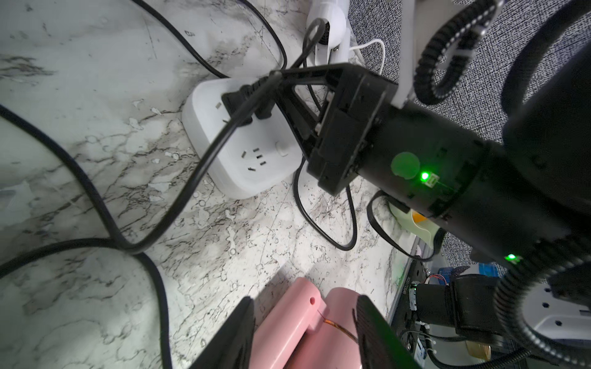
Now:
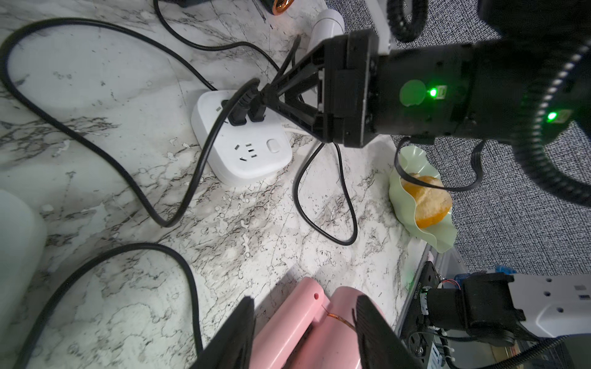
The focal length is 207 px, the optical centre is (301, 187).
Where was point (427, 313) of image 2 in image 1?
[415, 308]
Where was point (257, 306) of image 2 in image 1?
hidden
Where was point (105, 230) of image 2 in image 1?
[30, 220]
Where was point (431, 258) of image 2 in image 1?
[419, 252]
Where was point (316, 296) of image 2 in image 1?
[312, 301]
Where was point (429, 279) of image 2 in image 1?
[417, 274]
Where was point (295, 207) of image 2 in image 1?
[291, 196]
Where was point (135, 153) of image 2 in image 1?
[80, 115]
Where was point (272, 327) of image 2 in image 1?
[261, 339]
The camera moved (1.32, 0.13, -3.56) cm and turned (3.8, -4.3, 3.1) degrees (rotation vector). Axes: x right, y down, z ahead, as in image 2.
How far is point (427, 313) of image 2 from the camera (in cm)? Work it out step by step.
In image 1: (415, 308)
Lens distortion: small, but non-square pixels can throw off triangulation
Depth ≈ 36.5 cm
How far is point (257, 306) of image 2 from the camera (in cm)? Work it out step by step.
In image 1: hidden, so can't triangulate
Depth ≈ 20.5 cm
